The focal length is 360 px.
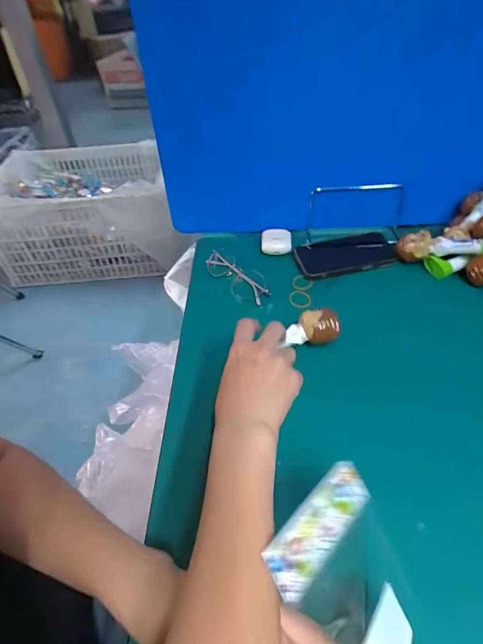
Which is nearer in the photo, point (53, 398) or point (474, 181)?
point (474, 181)

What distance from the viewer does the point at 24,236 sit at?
1632 millimetres

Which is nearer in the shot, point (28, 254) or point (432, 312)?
point (432, 312)

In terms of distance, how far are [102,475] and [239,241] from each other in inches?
16.20

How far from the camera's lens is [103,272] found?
1805mm

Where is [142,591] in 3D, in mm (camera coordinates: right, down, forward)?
(-69, 187, 248)

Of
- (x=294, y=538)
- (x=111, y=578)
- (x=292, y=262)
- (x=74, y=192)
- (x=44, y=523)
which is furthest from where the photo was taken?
(x=74, y=192)

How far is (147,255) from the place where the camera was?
1725 mm

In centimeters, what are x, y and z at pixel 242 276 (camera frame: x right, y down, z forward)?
(0.2, -6.7, 52.6)

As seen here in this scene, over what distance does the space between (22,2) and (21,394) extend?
2142 millimetres

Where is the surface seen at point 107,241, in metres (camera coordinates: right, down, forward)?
(-0.644, -0.389, 1.714)

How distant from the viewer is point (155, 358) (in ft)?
2.326

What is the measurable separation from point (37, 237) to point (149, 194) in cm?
62.9

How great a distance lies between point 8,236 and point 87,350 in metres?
0.718

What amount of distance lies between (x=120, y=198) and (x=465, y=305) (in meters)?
1.389

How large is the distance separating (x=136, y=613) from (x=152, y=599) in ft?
0.042

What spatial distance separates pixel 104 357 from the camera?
1.374m

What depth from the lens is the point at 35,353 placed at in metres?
1.438

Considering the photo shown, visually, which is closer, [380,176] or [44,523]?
[44,523]

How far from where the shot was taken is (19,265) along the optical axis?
1.751m

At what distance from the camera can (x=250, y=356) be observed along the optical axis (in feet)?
1.046

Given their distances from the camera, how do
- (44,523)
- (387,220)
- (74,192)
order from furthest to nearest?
1. (74,192)
2. (387,220)
3. (44,523)

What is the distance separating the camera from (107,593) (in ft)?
0.820
